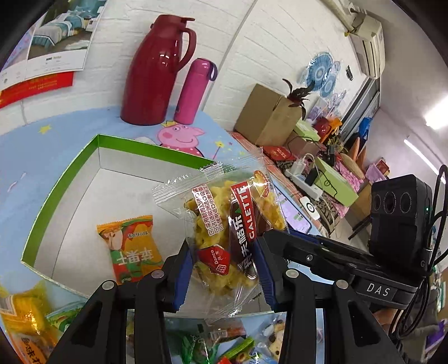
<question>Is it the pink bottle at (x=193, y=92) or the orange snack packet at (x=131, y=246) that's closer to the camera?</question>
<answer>the orange snack packet</answer>
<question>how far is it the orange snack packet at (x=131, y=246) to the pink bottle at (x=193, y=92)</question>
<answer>39.9 centimetres</answer>
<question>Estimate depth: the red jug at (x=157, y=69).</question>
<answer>29.4 centimetres</answer>
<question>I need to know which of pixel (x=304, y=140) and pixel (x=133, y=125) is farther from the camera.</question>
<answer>pixel (x=304, y=140)</answer>
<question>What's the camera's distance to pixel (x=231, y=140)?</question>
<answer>48.5 centimetres</answer>
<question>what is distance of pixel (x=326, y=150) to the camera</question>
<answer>100.9 centimetres</answer>
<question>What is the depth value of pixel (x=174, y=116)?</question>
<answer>44.4 centimetres</answer>
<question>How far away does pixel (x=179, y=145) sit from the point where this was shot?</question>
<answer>37.4 centimetres</answer>
